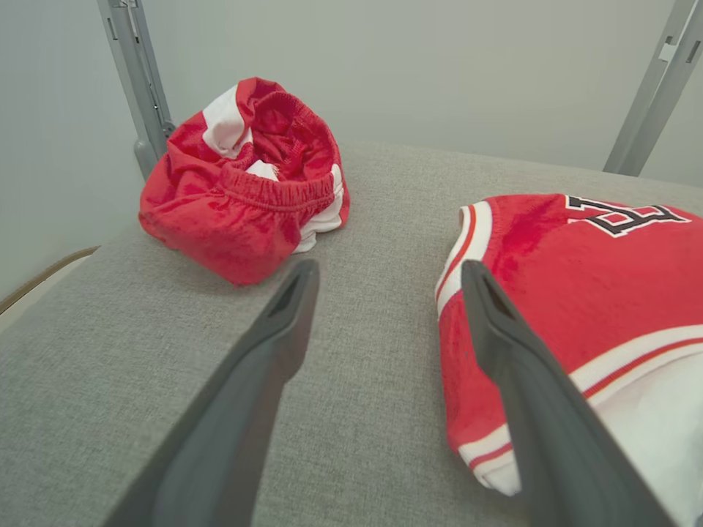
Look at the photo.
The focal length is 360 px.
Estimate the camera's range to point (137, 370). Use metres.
0.206m
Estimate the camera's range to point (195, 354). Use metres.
0.211m
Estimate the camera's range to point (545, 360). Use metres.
0.071m
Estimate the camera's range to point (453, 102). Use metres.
0.673m
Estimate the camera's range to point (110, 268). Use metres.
0.277m
